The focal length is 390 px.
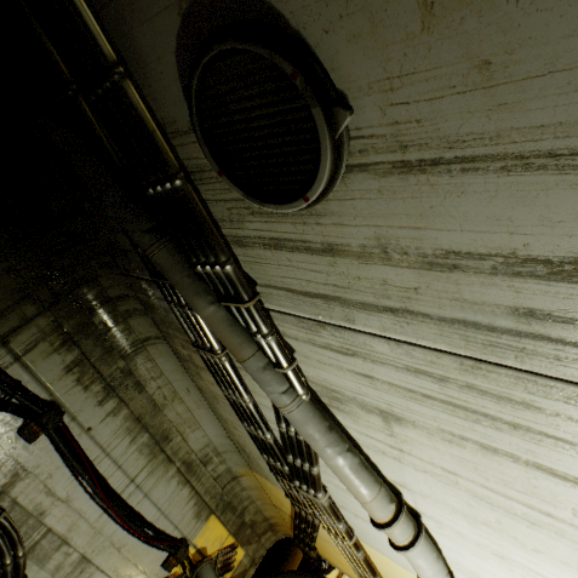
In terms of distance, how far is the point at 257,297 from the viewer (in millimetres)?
2568

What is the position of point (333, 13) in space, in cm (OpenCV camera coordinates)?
(15, -92, 120)

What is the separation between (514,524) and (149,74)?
343 centimetres

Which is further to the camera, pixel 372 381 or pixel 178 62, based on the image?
pixel 372 381

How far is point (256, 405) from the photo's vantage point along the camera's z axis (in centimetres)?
405

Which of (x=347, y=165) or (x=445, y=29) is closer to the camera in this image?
(x=445, y=29)

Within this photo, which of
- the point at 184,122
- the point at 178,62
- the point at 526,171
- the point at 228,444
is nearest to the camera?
the point at 526,171

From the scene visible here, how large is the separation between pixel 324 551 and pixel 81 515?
3.89m

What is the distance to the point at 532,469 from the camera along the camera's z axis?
84.4 inches

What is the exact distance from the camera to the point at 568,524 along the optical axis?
89.1 inches

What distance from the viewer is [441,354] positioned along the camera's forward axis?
1979 millimetres

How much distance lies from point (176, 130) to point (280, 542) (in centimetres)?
799

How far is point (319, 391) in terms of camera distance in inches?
121

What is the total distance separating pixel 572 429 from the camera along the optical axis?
1.79 meters

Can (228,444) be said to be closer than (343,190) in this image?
No

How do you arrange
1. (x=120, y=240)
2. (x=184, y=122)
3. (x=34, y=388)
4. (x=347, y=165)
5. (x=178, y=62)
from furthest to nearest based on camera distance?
(x=34, y=388)
(x=120, y=240)
(x=184, y=122)
(x=178, y=62)
(x=347, y=165)

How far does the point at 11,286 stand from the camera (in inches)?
147

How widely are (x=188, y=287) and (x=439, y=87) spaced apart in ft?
6.60

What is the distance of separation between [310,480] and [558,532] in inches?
91.4

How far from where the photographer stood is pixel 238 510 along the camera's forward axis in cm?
669

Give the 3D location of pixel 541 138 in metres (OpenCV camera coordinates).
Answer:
(0.75, -0.45, 1.11)

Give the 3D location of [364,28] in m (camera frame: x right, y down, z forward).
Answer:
(0.24, -0.85, 1.18)

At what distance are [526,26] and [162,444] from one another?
18.6 feet
